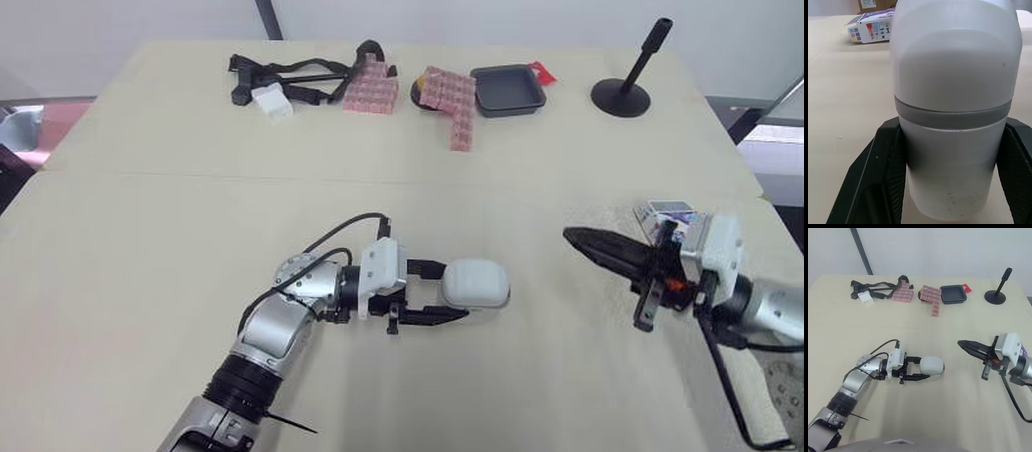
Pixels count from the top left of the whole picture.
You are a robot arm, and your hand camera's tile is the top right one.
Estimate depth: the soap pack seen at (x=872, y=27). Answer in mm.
about 344 mm
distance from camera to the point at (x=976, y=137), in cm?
about 6.8 cm
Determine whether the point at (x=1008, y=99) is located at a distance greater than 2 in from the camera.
yep
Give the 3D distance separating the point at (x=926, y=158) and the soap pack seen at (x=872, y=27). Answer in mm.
about 317 mm
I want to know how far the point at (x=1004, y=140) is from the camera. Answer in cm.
about 7.9 cm
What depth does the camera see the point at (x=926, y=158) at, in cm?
about 7.7 cm
